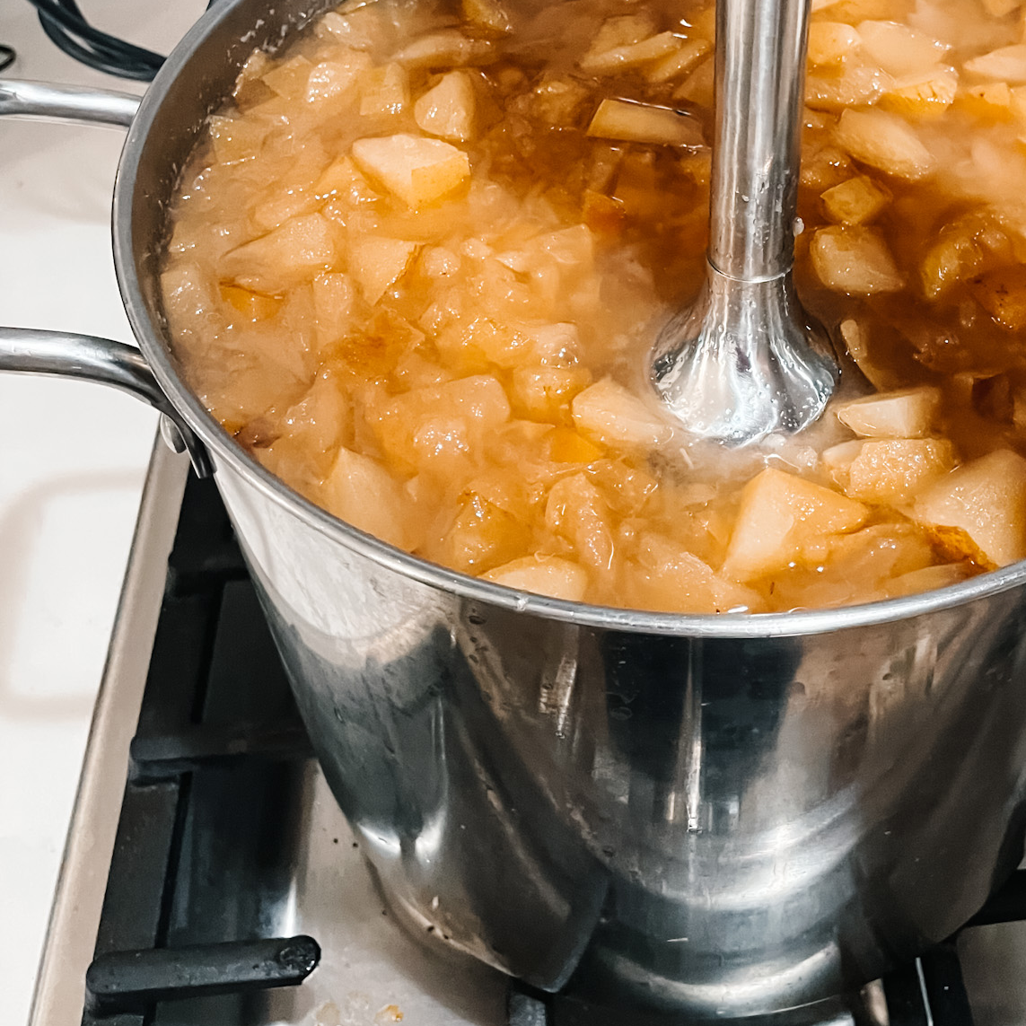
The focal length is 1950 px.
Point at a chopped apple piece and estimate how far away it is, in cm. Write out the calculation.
Pixel: (784, 521)
Edge pixels: (723, 564), (840, 494)
Size in the image = sqrt((840 - 723)^2 + (564 - 494)^2) = 136 px
Real size ≈ 3.5 cm
Depth = focal length * real size / size in the image = 1950 * 3.5 / 136 = 50.2 cm
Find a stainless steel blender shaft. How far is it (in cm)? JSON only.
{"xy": [756, 131], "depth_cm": 48.6}
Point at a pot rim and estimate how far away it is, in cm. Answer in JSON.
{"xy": [636, 618], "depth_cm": 41.6}
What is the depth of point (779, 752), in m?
0.463
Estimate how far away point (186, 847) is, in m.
0.592
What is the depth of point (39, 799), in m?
0.603
